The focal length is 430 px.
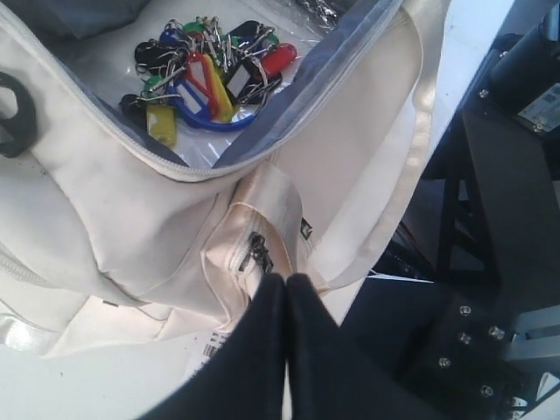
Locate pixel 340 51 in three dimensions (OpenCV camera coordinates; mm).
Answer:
(38, -86, 267)

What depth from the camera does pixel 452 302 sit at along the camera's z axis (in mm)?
382

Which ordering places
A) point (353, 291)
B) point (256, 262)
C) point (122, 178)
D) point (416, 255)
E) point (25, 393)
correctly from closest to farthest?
1. point (122, 178)
2. point (256, 262)
3. point (25, 393)
4. point (353, 291)
5. point (416, 255)

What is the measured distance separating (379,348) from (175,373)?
12.01 inches

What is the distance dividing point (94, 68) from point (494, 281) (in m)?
0.49

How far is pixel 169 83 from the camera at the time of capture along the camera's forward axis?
355 mm

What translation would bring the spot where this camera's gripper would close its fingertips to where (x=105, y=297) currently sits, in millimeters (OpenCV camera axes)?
(-79, 16, 75)

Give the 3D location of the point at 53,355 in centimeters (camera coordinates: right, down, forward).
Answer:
(-16.1, 11.8, 31.1)

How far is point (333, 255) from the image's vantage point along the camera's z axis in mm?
388

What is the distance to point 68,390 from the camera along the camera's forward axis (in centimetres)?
31.2

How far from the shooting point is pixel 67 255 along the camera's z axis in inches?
7.03

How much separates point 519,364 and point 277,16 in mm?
372

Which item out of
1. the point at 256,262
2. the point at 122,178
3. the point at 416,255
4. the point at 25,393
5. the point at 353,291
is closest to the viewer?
the point at 122,178

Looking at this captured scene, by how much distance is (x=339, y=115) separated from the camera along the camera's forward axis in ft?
1.28

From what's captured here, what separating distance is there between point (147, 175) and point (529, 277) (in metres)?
0.49

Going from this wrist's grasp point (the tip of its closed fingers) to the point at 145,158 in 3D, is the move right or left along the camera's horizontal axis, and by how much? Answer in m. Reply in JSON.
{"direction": "left", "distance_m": 0.060}

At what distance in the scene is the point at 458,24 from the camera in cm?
53.7

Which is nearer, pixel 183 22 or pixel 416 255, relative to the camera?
pixel 183 22

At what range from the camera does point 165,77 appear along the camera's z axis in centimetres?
35.5

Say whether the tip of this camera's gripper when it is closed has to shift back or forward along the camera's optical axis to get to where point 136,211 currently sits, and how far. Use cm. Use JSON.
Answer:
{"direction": "forward", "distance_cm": 6.6}

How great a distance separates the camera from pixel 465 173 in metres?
0.51

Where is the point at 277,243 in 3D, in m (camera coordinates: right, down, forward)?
(-0.001, 0.032, 0.261)

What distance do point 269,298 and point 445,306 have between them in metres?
0.33

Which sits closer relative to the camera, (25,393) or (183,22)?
(25,393)

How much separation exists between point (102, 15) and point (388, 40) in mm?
232

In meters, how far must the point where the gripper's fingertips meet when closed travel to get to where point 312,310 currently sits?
0.03

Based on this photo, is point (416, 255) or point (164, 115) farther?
point (416, 255)
